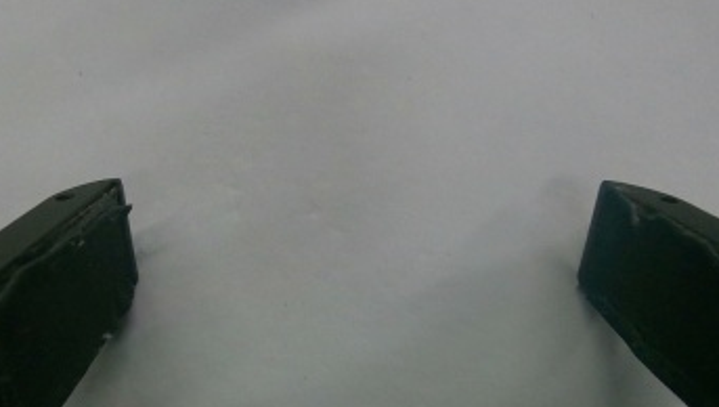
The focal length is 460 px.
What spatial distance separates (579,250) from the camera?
4.19 inches

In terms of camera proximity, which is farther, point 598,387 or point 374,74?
point 374,74

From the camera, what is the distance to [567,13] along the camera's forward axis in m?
0.132

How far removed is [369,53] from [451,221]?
0.166 ft

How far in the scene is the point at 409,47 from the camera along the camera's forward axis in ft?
0.407

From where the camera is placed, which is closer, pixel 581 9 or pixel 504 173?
pixel 504 173

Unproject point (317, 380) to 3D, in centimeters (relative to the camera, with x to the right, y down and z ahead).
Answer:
(-0.9, 3.6, 9.1)

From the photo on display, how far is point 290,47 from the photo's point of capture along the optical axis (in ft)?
0.398

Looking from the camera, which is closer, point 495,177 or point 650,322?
point 650,322

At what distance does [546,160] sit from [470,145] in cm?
1.9

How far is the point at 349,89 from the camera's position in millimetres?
117

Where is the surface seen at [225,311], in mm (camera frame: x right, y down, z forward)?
(-28, 23, 95)

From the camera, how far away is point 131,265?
0.087m

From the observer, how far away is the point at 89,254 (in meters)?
0.069

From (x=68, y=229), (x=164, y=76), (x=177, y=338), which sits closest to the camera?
(x=68, y=229)

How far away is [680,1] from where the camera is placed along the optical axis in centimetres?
13.7

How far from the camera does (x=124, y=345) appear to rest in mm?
91

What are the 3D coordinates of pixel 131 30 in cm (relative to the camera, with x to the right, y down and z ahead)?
(-6.2, -4.7, 12.0)

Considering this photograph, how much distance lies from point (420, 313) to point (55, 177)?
9.0cm

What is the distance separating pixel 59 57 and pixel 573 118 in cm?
13.5

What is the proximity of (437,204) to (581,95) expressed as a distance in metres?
0.051

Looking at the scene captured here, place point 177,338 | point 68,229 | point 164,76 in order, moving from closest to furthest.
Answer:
point 68,229, point 177,338, point 164,76

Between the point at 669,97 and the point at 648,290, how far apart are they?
0.075 m
